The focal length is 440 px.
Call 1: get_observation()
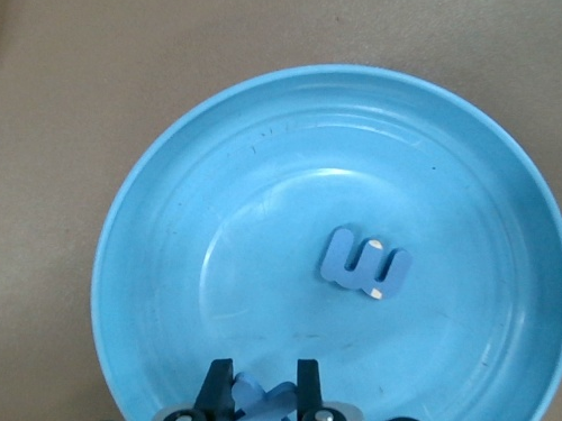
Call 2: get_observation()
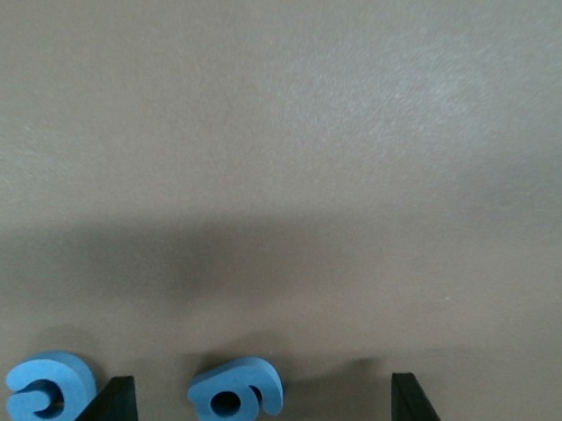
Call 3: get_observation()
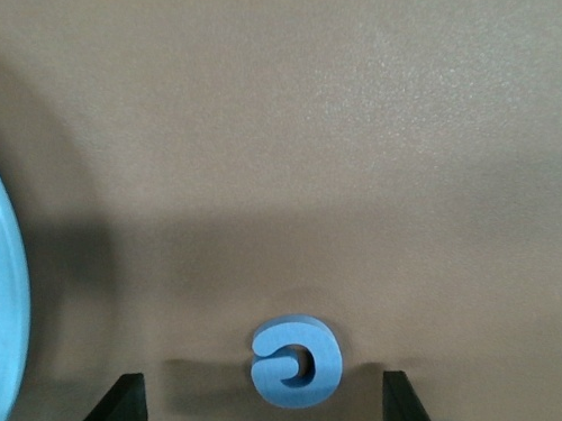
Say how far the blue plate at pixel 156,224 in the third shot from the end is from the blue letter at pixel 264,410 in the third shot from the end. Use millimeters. Close to 89 mm.
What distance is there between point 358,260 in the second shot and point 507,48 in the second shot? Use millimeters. Best guess: 90 mm.
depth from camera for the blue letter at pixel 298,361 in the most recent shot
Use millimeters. Estimated at 149 mm.
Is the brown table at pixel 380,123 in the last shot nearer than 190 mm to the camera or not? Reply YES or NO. YES
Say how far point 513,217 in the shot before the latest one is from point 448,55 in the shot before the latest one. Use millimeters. Best guess: 62 mm.
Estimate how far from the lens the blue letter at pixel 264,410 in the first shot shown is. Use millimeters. 143 mm or so.
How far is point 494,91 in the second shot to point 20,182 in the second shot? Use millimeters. Looks like 173 mm.
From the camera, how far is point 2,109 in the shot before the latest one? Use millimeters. Estimated at 159 mm.
